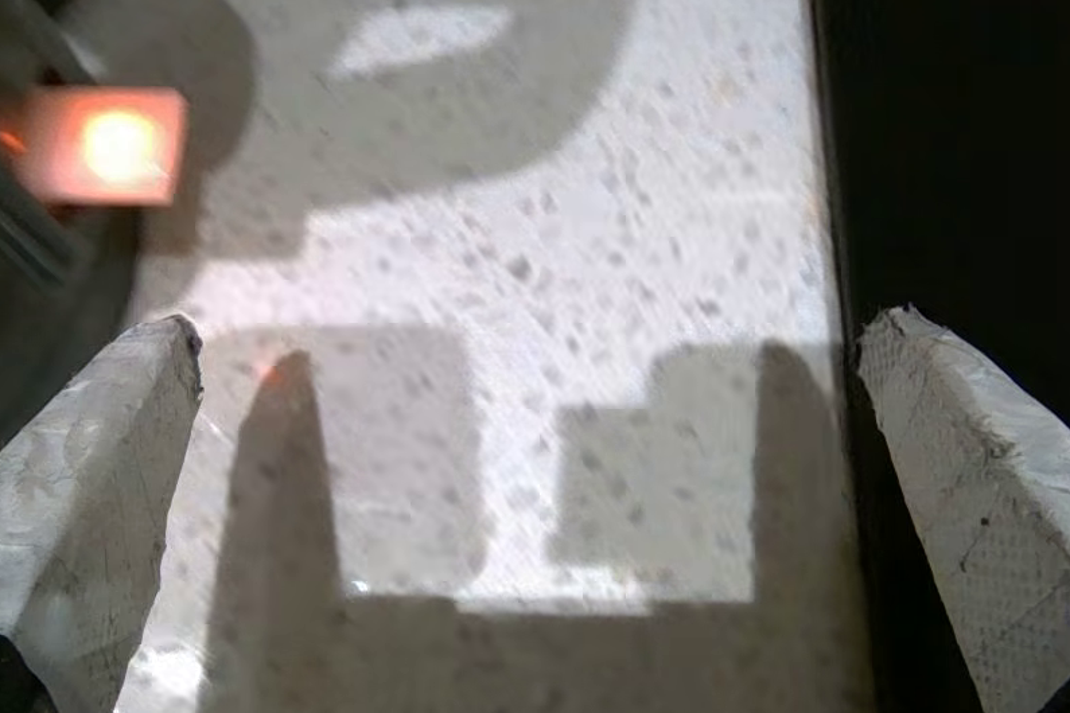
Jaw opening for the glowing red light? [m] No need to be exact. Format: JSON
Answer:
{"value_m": 0.02}
